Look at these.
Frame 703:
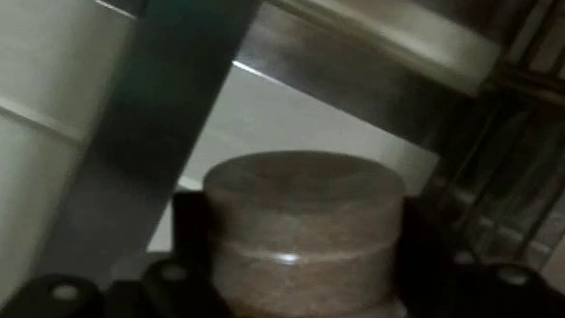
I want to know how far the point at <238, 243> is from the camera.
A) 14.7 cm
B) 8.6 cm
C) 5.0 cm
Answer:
A
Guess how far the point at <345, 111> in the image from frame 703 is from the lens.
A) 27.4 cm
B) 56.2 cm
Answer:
A
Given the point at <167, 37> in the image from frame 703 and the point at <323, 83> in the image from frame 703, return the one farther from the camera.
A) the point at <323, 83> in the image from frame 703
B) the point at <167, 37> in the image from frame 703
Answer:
A
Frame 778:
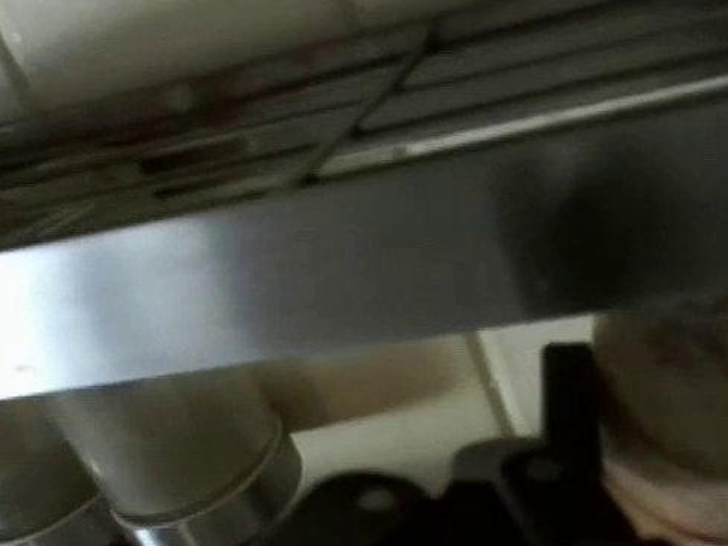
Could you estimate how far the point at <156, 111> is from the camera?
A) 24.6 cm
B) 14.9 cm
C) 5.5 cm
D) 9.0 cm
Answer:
A
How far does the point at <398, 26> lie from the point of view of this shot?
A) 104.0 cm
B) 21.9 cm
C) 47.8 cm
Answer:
B
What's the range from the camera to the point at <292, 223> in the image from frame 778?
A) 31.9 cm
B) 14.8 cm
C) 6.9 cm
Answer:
B
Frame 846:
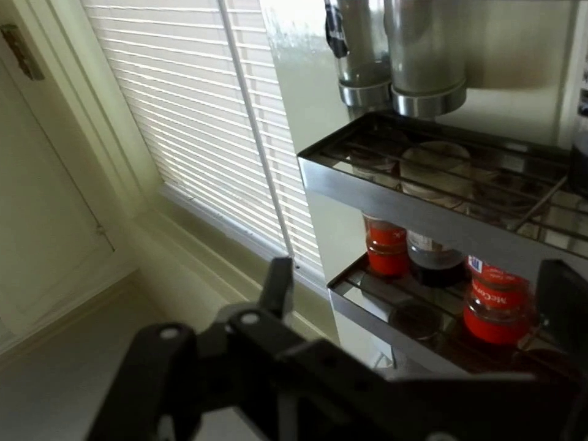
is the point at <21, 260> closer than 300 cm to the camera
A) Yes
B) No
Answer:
A
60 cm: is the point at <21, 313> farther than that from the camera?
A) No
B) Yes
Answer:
B
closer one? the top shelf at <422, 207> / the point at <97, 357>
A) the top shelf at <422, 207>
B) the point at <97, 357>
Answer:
A
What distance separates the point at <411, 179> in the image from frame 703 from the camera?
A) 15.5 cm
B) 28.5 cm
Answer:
B
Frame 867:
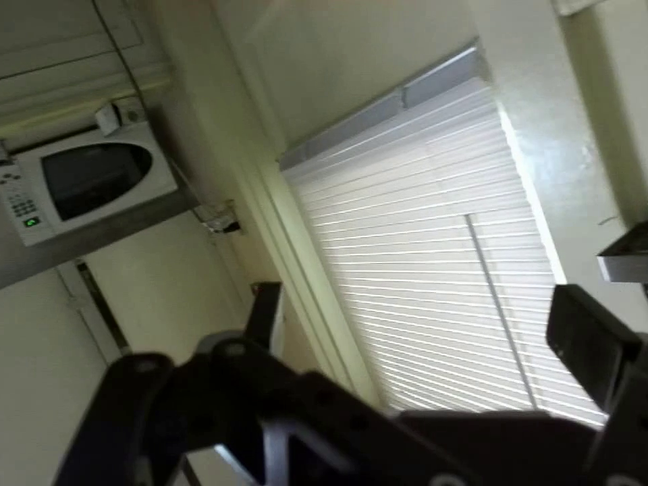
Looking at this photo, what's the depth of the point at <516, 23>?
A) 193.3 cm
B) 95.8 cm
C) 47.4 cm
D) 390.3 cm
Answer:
C
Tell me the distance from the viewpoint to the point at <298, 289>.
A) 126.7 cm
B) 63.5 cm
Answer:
A
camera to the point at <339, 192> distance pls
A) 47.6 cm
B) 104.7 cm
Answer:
B
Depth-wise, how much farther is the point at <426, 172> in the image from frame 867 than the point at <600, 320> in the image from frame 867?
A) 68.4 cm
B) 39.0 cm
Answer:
A
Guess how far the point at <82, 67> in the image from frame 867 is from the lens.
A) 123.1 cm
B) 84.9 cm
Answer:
A
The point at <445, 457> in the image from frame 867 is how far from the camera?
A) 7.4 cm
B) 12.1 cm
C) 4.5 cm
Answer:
A
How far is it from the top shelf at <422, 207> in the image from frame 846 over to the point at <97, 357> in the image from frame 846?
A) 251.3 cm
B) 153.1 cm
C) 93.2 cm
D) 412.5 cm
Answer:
B
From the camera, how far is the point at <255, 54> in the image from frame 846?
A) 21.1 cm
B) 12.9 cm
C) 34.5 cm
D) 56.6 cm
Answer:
D
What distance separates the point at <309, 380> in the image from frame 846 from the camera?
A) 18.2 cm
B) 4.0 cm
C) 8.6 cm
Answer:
C
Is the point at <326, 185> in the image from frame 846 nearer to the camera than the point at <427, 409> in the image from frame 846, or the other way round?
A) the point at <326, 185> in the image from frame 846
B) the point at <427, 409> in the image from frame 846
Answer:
B
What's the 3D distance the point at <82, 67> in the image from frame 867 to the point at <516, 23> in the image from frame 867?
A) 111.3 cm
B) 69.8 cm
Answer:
A
